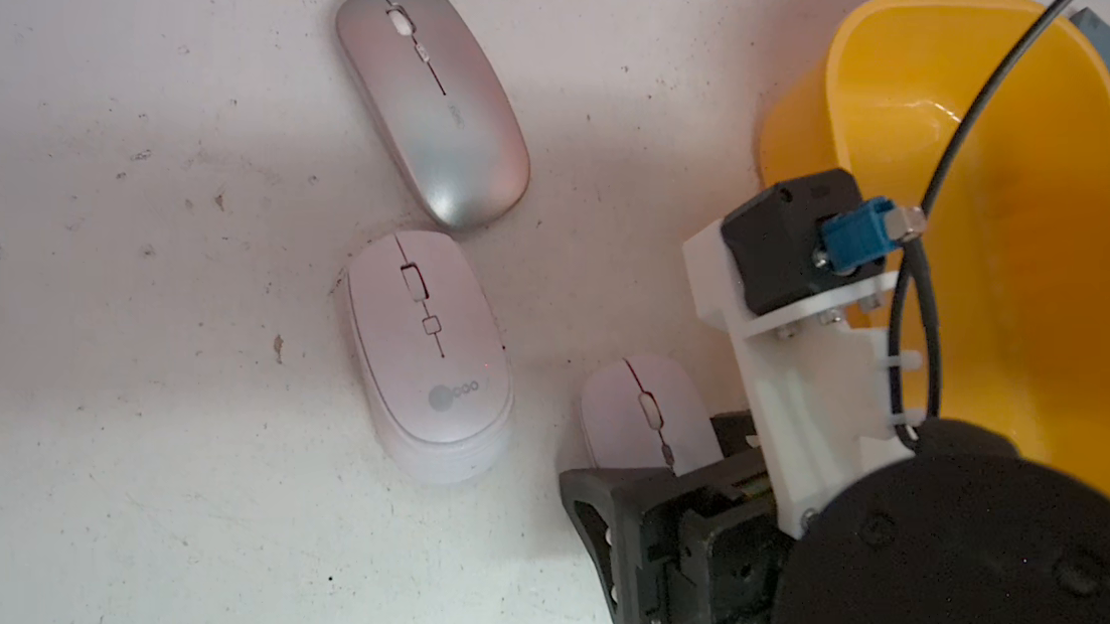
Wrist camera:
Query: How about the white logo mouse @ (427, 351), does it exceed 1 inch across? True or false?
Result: True
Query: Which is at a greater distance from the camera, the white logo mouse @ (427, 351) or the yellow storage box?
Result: The yellow storage box
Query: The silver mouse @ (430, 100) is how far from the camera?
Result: 11.7 inches
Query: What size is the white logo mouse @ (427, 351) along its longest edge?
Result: 3.9 inches
